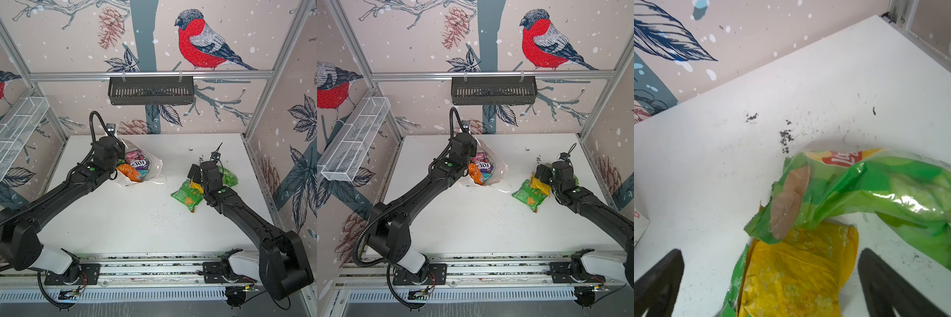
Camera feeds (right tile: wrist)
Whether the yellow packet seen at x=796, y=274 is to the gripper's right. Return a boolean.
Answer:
True
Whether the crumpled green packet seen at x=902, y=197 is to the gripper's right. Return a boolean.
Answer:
True
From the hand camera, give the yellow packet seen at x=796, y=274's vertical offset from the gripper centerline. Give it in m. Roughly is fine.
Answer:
Down by 0.08 metres
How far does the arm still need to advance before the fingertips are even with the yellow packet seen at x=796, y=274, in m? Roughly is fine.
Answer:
0.04 metres
